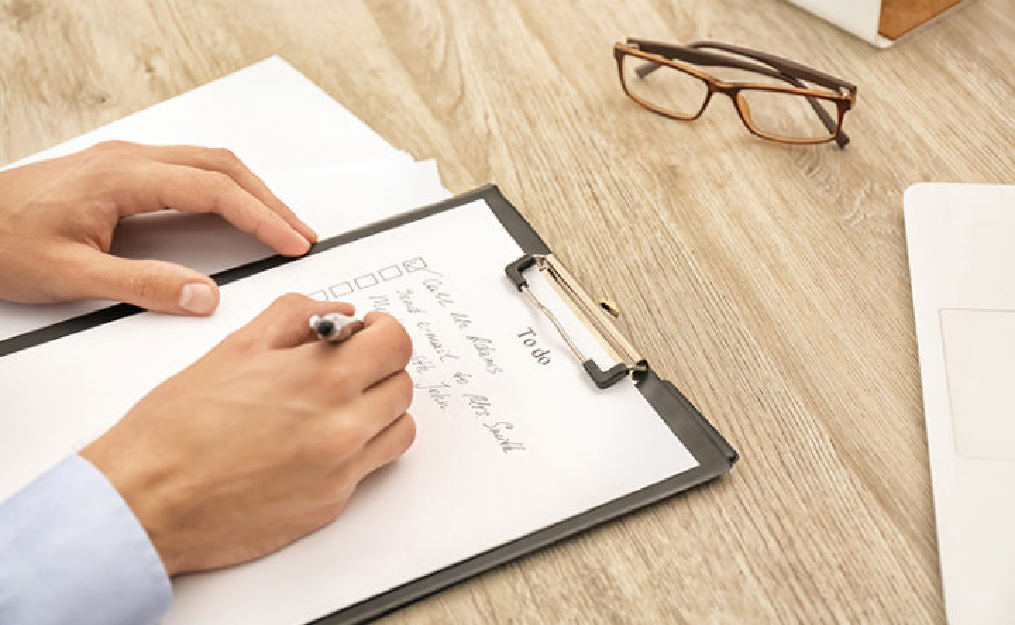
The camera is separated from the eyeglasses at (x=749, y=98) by 89.9 cm.
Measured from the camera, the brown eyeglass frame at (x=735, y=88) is 86.7 cm away.
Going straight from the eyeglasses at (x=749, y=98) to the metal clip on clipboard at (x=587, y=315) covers 22.7 cm.
